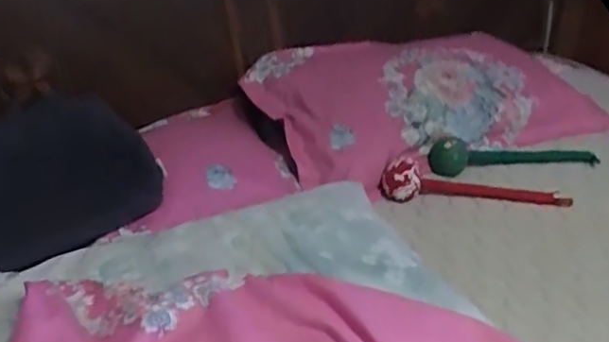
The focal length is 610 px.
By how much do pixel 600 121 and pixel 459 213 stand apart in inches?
17.12

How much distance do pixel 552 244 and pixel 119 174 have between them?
0.808m

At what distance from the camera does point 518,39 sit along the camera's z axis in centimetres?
170.3

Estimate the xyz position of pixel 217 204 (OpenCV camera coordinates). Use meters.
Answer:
(-0.155, 0.060, 1.072)

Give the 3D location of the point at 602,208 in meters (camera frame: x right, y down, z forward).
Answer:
(0.520, 0.065, 1.059)

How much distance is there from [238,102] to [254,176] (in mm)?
220

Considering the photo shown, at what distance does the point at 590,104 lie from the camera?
1284 millimetres

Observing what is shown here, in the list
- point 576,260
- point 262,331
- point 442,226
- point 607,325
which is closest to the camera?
point 262,331

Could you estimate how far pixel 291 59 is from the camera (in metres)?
1.294

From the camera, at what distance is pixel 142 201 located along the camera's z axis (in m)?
1.216

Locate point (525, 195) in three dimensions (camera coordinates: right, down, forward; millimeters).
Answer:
(401, 44, 1103)

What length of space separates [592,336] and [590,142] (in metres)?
0.521

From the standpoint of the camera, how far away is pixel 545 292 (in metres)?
0.912

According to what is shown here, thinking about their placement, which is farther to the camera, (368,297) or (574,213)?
(574,213)

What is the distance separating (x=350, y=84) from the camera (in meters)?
1.257

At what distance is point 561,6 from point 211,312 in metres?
1.512

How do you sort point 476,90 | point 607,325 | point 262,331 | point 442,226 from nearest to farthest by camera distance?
1. point 262,331
2. point 607,325
3. point 442,226
4. point 476,90

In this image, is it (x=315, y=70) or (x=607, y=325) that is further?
(x=315, y=70)

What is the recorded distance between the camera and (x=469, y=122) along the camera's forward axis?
119.3 cm

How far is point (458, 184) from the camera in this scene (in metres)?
1.123

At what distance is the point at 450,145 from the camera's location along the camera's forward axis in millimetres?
1153

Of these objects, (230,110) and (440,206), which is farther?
(230,110)

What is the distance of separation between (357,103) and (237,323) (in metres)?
0.633
